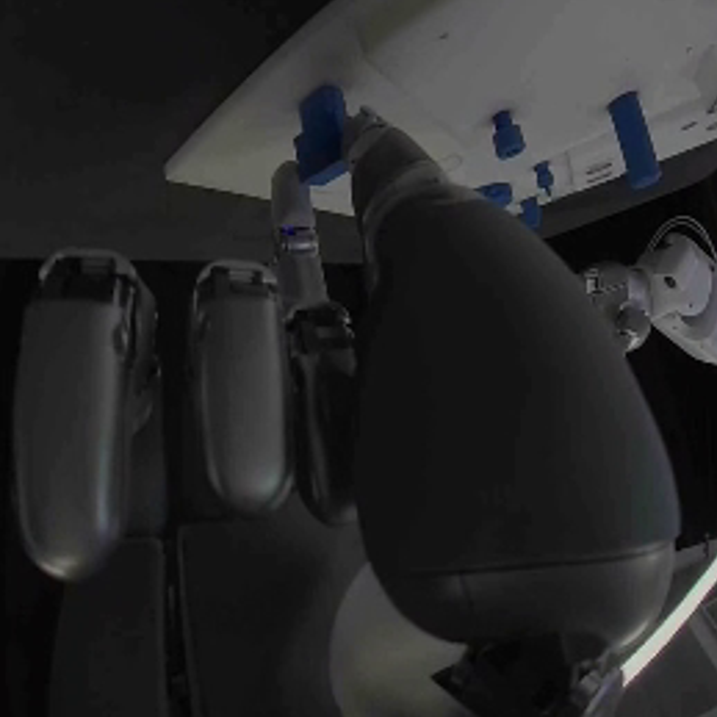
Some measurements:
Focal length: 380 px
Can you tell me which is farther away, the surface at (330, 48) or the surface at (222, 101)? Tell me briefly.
Looks like the surface at (222, 101).
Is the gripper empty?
No, it is holding a blue block between its fingertips.
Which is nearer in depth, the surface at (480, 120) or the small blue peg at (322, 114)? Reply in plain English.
The small blue peg at (322, 114), by the look of it.
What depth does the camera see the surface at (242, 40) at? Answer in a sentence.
It's roughly 9.7 cm from the lens.
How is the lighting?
The image is dim, with dark surroundings and muted colours.
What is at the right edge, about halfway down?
It looks like a white and grey robotic part, possibly another robot arm or hand.
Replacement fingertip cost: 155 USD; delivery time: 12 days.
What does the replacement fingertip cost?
155 USD
